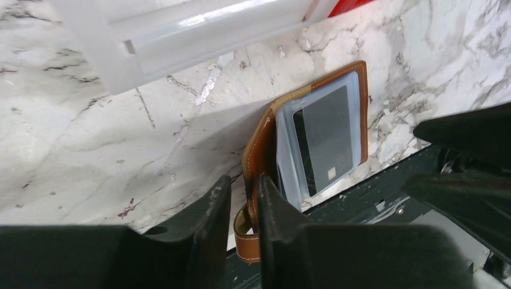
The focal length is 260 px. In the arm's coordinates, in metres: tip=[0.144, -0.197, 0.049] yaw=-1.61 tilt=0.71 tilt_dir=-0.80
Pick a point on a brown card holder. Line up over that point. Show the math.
Brown card holder: pixel (260, 162)
Going straight down, the gripper lands at: (217, 155)
Offset right in the picture ≈ 0.021 m
Offset up in the picture ≈ -0.001 m
Picture right, in the arm's axes = (cos(yaw), sin(yaw)) = (cos(-1.61), sin(-1.61)) = (-0.039, -0.999)
Picture up, in the arm's axes = (-sin(yaw), cos(yaw)) = (0.999, -0.039)
Move = offset right × picture right + offset up × picture up = 0.021 × (-0.039, -0.999) + (-0.001) × (0.999, -0.039) = (-0.002, -0.021) m
New position = tip + move = (0.144, -0.197) + (-0.002, -0.021) = (0.142, -0.218) m
Distance to move = √((-0.002)² + (-0.021)²) = 0.021 m
Lined up before moving (within 0.02 m)? 0.021 ≥ 0.02, so no
